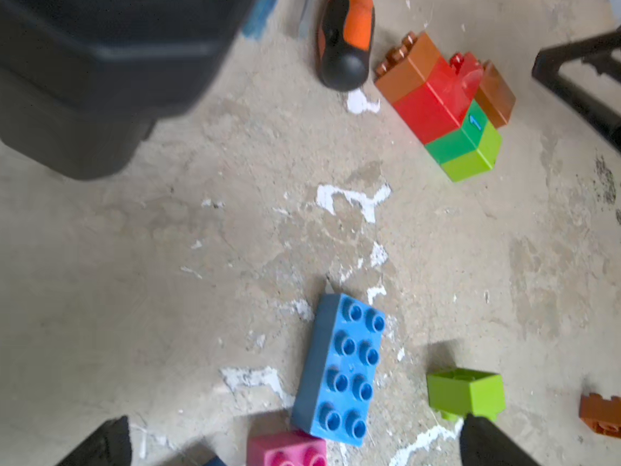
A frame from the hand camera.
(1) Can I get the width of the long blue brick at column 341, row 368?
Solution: around 37 mm
